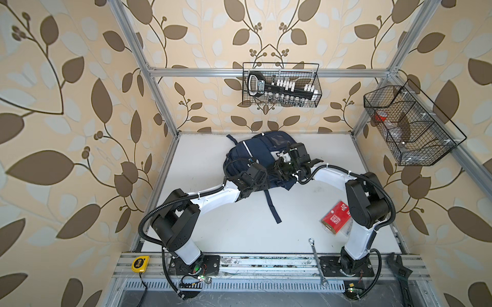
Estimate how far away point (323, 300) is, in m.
0.69
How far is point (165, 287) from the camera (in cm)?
71.4
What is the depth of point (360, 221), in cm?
52.0
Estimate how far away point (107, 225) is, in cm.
71.4
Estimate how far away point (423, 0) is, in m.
0.73
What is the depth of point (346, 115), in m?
1.16
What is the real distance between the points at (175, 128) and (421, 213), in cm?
135.3
